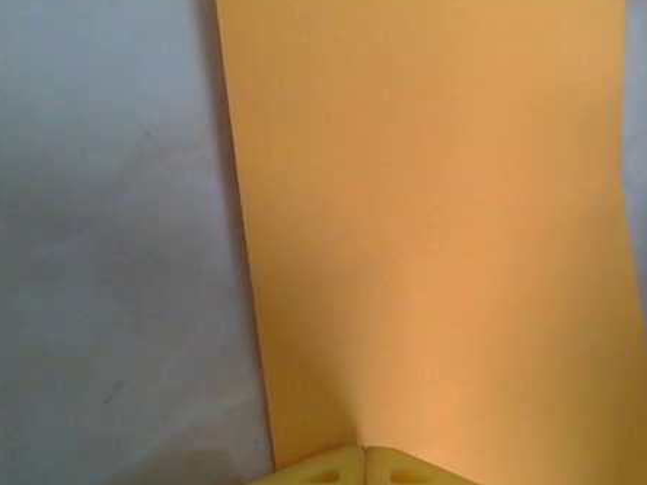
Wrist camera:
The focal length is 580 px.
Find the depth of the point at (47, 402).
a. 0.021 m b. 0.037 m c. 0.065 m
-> c. 0.065 m
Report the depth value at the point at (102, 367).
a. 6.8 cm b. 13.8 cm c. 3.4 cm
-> a. 6.8 cm
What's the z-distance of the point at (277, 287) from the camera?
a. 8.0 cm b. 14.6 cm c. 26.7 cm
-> a. 8.0 cm
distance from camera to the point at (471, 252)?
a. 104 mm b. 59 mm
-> a. 104 mm
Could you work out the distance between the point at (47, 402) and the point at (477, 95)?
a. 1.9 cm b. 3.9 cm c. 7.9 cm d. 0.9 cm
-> c. 7.9 cm
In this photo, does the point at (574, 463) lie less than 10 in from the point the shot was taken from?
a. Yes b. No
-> a. Yes
